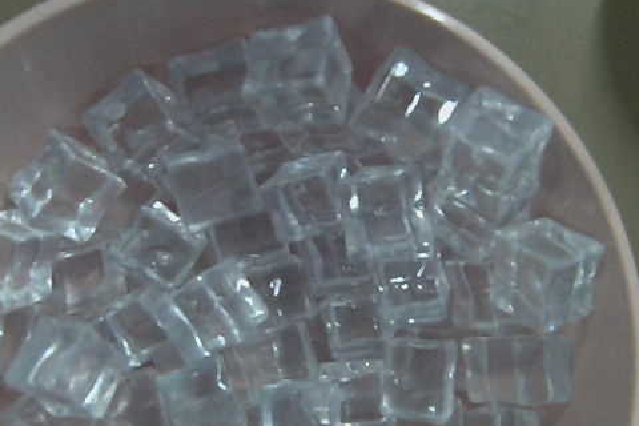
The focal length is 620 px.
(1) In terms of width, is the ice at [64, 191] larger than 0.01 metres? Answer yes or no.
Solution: yes
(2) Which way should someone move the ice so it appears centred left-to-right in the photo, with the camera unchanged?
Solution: right
